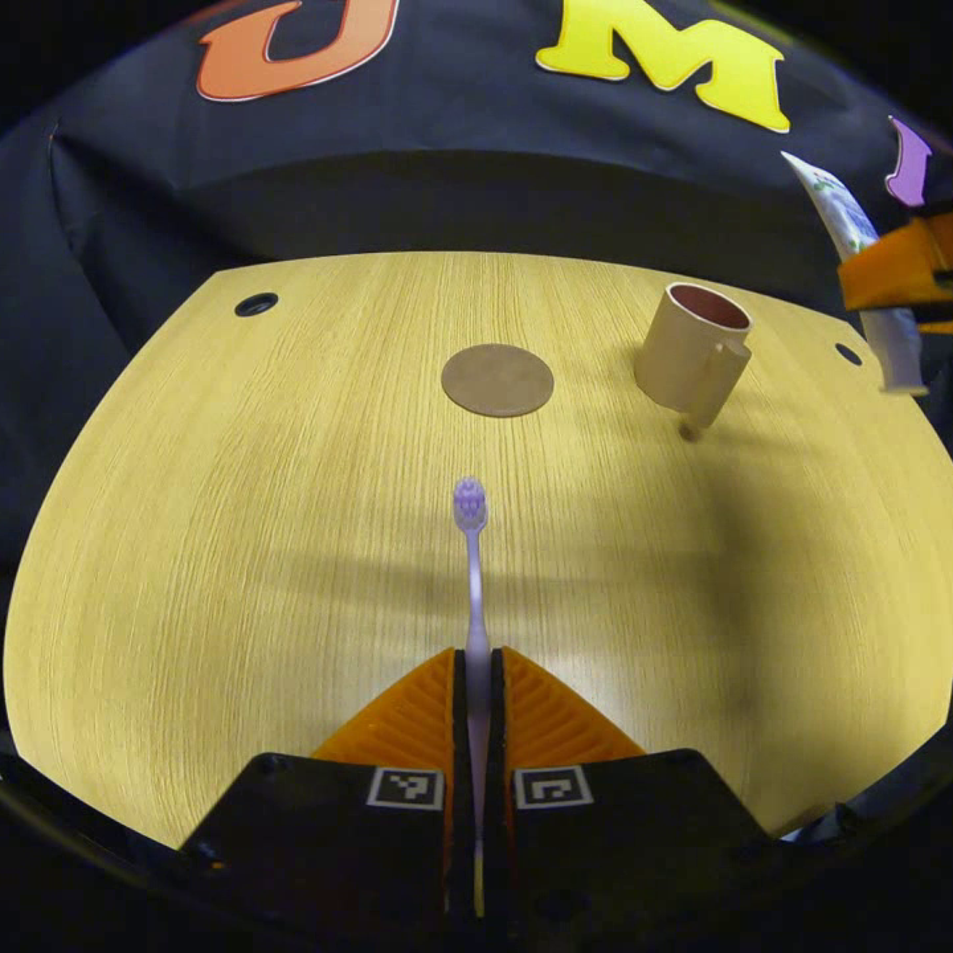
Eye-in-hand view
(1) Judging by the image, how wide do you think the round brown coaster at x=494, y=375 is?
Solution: 8.7 cm
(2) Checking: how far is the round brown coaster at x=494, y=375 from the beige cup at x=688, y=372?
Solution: 15.0 cm
